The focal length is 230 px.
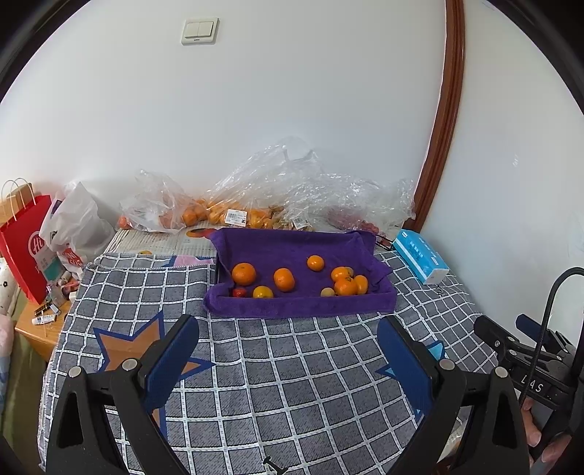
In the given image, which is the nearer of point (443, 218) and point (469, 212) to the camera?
point (469, 212)

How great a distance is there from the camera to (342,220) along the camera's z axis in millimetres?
562

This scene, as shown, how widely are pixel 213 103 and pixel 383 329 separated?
583mm

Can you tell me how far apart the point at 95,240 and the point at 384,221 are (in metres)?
0.85

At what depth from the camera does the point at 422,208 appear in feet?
2.34

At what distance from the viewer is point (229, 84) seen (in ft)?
1.39

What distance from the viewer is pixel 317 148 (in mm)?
573

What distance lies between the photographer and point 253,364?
0.27 m

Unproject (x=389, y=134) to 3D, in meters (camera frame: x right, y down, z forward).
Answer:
(0.318, -0.373, 0.578)

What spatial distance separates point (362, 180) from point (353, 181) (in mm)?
20

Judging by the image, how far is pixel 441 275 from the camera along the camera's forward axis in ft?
1.52

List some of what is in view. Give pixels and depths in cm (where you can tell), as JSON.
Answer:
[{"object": "purple towel", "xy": [292, 307], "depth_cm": 33.9}, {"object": "red paper bag", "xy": [26, 238]}, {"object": "blue tissue pack", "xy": [419, 261], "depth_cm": 47.8}, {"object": "small red fruit", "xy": [239, 292], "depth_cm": 34.5}]

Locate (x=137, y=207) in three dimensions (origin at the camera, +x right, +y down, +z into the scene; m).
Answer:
(-0.281, -0.087, 0.346)

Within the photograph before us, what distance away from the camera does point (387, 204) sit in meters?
0.63

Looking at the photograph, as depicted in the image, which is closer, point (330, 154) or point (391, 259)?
point (391, 259)

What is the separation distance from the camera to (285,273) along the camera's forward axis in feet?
1.25

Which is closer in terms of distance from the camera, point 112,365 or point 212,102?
point 112,365

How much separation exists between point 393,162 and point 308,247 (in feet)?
1.42
